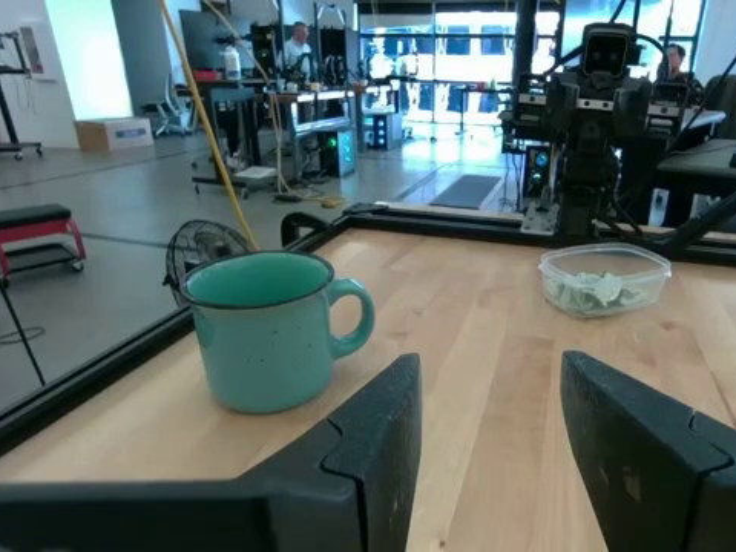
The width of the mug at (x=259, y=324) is 5 inches.
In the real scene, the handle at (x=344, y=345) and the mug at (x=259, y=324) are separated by 4 inches, point to point.
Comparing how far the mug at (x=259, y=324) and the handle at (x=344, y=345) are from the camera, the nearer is the mug.
